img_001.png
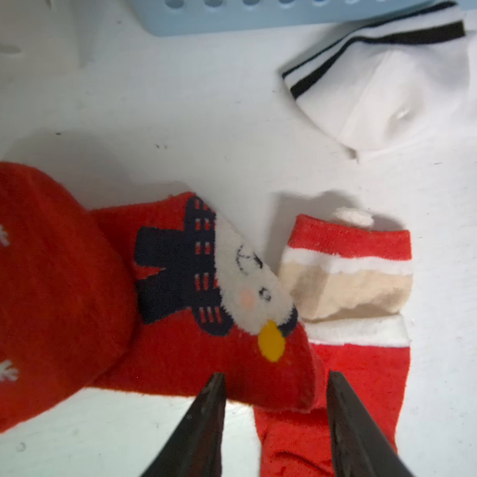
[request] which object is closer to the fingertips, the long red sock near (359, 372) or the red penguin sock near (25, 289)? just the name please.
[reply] the long red sock
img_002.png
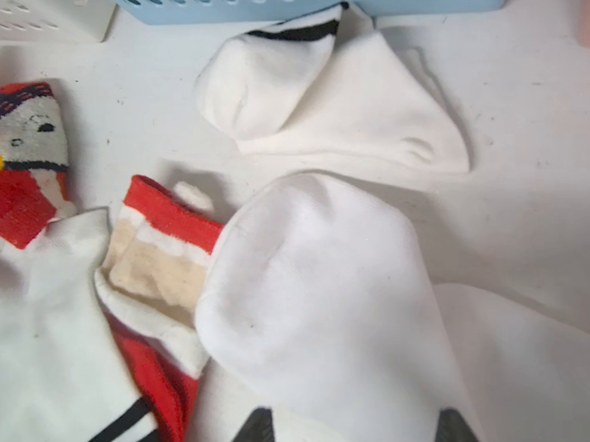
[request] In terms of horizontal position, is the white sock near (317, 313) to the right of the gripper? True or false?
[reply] false
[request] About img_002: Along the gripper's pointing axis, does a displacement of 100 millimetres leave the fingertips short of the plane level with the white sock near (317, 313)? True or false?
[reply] false
